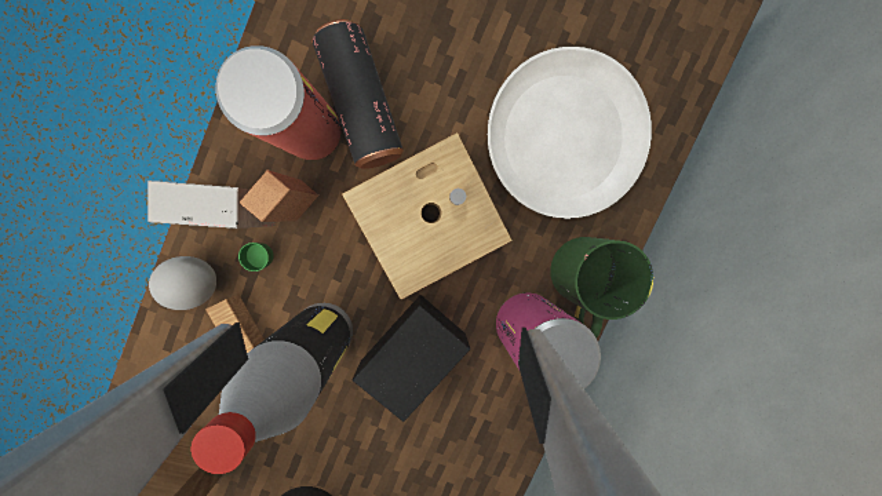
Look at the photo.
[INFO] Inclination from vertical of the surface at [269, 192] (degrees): 90
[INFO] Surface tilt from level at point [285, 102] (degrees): 1
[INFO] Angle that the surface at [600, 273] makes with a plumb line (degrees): 90
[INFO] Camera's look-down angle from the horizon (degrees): 84
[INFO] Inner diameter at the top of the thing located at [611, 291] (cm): 7.6
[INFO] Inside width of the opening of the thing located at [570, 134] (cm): 17.8
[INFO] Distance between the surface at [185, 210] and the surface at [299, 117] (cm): 14.2
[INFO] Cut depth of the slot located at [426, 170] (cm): 0.8
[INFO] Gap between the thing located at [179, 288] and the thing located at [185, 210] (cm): 3.7
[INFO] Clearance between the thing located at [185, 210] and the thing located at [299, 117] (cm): 4.9
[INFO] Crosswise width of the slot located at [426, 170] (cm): 1.0
